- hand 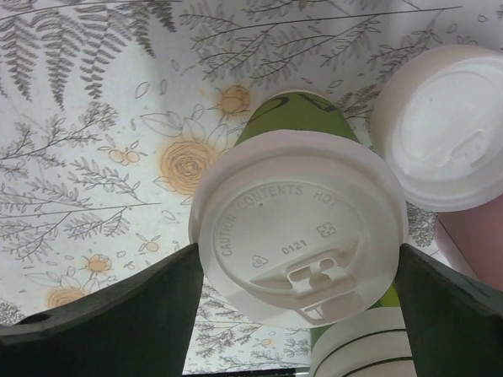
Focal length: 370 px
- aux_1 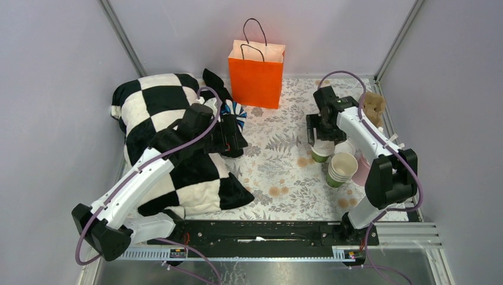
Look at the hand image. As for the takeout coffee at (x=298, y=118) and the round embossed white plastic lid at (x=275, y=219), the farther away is the takeout coffee.
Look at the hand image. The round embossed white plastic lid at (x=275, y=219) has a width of eight centimetres.
